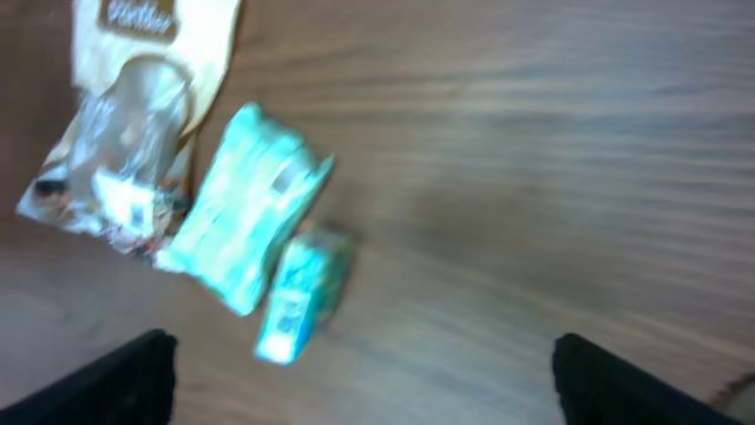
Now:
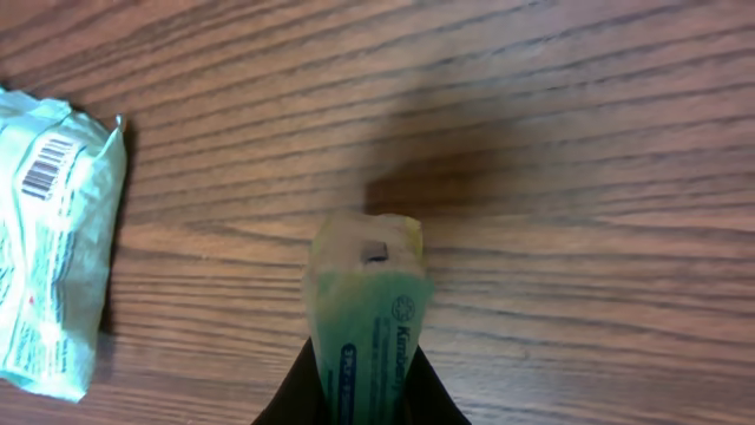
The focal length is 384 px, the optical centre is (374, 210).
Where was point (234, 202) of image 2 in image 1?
[380, 228]
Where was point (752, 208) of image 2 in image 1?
[689, 329]
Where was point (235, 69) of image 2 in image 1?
[408, 154]
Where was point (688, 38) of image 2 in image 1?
[678, 225]
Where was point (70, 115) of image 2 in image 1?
[297, 148]
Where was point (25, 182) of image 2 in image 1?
[270, 185]
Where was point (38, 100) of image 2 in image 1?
[277, 131]
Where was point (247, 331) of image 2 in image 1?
[361, 306]
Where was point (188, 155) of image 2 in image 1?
[360, 192]
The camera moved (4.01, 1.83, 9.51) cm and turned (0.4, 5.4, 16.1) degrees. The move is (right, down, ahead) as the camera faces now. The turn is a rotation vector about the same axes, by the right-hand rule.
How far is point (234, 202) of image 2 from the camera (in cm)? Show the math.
In image 1: (380, 228)
Lens distortion: small
Without the rotation = (380, 228) rotated by (-0.4, -5.4, -16.1) degrees = (349, 233)
Disparity in x = 349 - 234 = 115 px
Pixels from centre = 349 - 374 = -25 px
Depth = (focal length * move right - pixels from centre * move ahead) / disparity = (384 * 4.01 - (-25) * 9.51) / 115 = (1539.84 - (-237.75)) / 115 = 1777.59 / 115 = 15.5 cm
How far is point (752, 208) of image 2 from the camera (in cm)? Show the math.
In image 1: (689, 329)
Lens distortion: small
Without the rotation = (689, 329) rotated by (-0.4, -5.4, -16.1) degrees = (652, 242)
Disparity in x = 652 - 752 = -100 px
Pixels from centre = 652 - 374 = 278 px
Depth = (focal length * move right - pixels from centre * move ahead) / disparity = (384 * 4.01 - 278 * 9.51) / (-100) = (1539.84 - 2643.78) / (-100) = -1103.94 / (-100) = 11.0 cm
